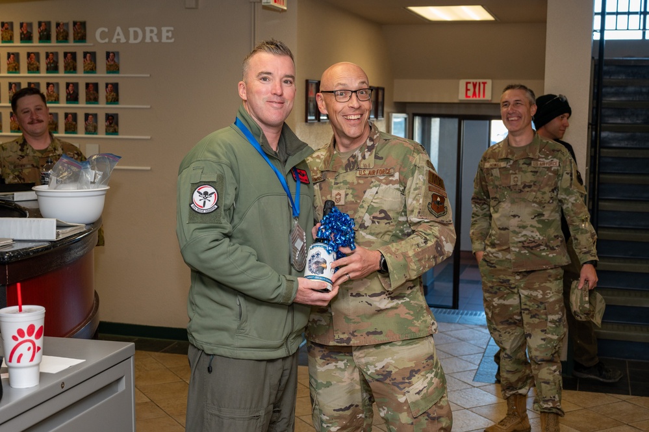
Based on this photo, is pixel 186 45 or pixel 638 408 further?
pixel 186 45

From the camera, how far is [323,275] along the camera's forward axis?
2.21m

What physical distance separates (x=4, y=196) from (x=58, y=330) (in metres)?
0.95

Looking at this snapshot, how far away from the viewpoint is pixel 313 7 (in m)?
5.79

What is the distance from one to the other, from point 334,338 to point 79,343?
3.23ft

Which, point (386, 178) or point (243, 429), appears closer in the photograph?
point (243, 429)

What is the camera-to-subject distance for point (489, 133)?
31.1ft

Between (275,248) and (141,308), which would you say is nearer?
(275,248)

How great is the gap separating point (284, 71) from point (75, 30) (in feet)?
13.5

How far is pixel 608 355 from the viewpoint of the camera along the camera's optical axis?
18.7 feet

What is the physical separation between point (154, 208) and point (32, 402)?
14.1 feet

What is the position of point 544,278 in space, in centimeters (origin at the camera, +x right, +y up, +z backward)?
(126, -36, -390)

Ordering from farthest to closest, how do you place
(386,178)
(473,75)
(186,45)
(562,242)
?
(473,75) → (186,45) → (562,242) → (386,178)

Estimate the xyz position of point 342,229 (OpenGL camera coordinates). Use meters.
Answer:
(0.06, -0.05, -2.30)

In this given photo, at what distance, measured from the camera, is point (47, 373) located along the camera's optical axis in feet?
5.50

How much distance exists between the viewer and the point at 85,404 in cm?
179

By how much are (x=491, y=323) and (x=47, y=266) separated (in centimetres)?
263

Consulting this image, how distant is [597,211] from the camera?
5375 millimetres

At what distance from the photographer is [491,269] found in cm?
407

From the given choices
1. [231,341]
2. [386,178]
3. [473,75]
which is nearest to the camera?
[231,341]

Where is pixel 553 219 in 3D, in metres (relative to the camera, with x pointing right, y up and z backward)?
(1.33, -0.02, -3.95)

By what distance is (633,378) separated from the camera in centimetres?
518

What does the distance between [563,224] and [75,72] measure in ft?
13.6
